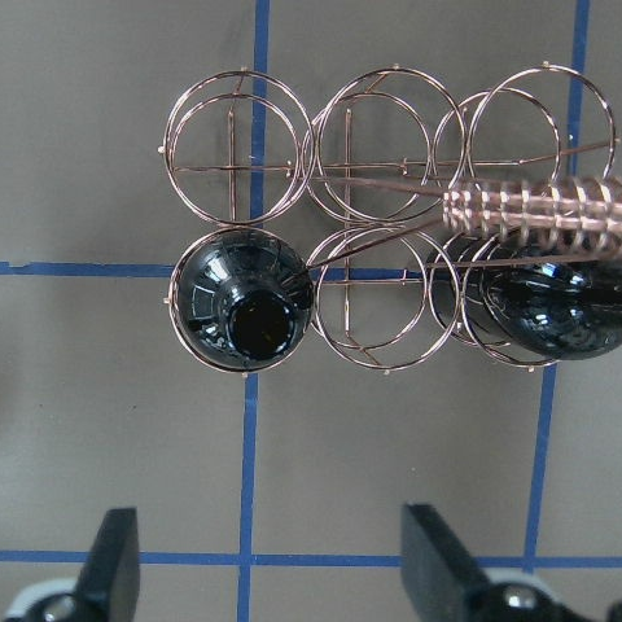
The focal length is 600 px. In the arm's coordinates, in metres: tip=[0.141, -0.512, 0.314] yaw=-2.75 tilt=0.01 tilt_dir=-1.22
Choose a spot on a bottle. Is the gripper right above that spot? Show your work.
Bottle: at (253, 288)
Where the gripper would land: (239, 350)
Gap right in the image ≈ -0.001 m
Gap up in the image ≈ 0.062 m
Image right, in the arm's axes = (cos(yaw), sin(yaw)) = (cos(-2.75), sin(-2.75)) = (-0.924, -0.382)
Image up, in the arm's axes = (-sin(yaw), cos(yaw)) = (0.382, -0.924)
Move = gap right × image right + gap up × image up = -0.001 × (-0.924, -0.382) + 0.062 × (0.382, -0.924) = (0.025, -0.057) m
Target = tip + move = (0.141, -0.512) + (0.025, -0.057) = (0.166, -0.569) m
Length of the move = √(0.025² + (-0.057)²) = 0.062 m
Lined up (within 0.02 m)? 0.062 ≥ 0.02, so no
